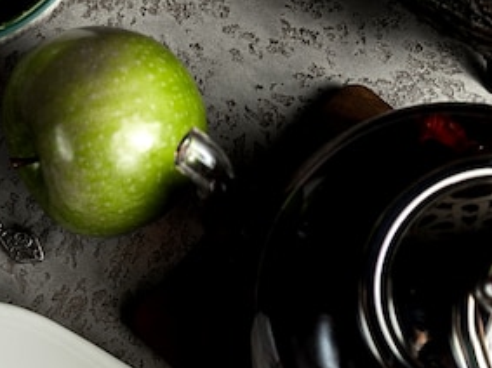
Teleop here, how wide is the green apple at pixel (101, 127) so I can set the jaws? 74 mm
